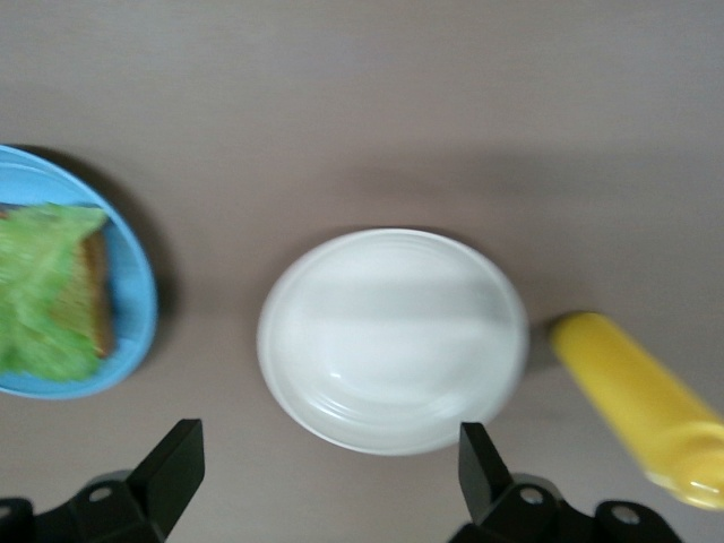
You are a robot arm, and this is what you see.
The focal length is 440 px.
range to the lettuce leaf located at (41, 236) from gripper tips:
9.9 in
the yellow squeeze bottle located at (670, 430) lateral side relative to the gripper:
Right
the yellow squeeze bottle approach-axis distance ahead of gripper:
2.7 in
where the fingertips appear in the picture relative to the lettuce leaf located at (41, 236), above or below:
Below
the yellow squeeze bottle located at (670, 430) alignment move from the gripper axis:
7.1 in to the right and 1.4 in down
